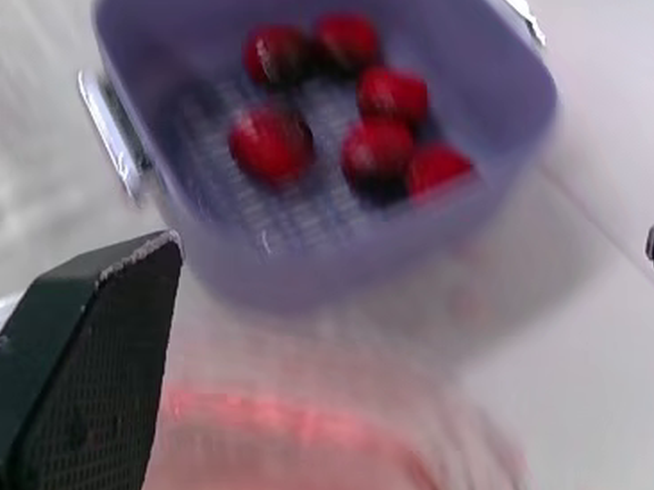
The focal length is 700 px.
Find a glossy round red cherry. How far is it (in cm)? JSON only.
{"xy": [270, 138], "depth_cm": 28.2}
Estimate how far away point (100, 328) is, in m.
0.070
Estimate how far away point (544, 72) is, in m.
0.268
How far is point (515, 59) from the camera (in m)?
0.279
